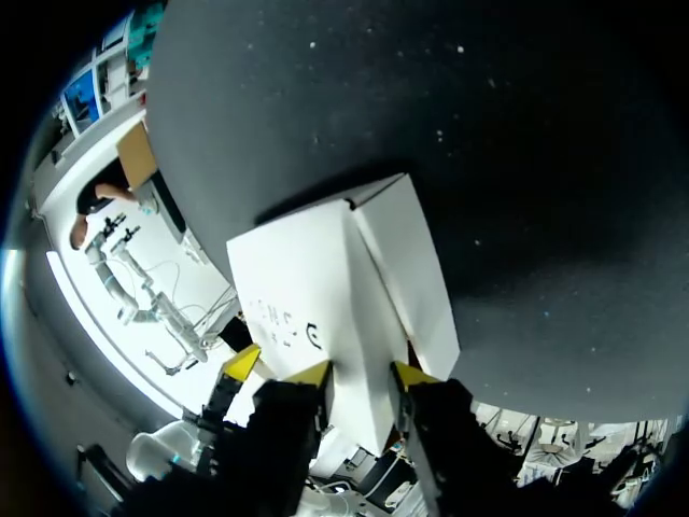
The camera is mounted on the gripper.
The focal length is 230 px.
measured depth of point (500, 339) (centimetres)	12
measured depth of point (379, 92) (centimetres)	7
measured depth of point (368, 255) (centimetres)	9
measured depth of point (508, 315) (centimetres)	11
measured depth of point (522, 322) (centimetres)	10
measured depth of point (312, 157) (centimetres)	12
